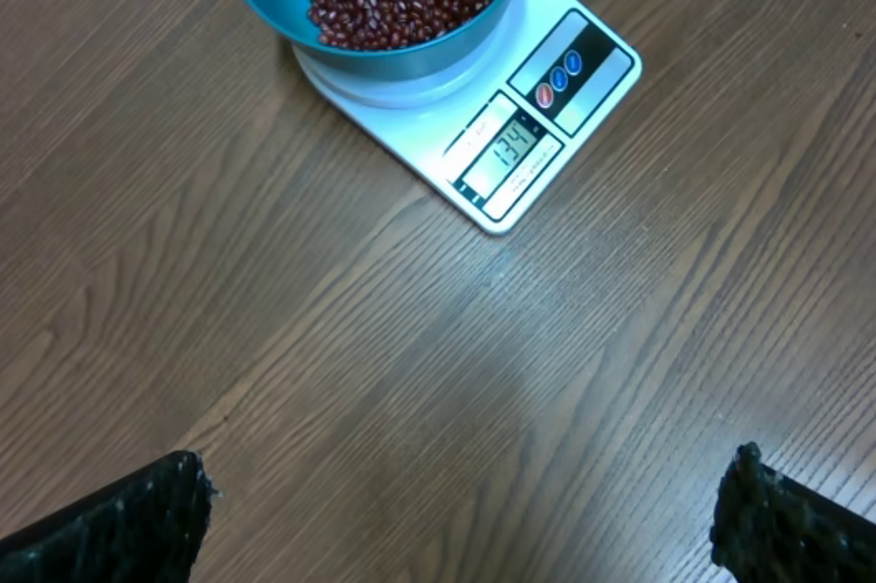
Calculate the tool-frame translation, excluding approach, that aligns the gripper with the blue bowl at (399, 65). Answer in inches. 1.5 inches to the left, 2.2 inches up.
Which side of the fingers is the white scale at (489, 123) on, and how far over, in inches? 0.4 inches to the right.
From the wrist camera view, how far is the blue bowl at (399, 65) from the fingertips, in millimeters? 250 millimeters.
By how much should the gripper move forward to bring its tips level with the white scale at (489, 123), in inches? 11.1 inches.
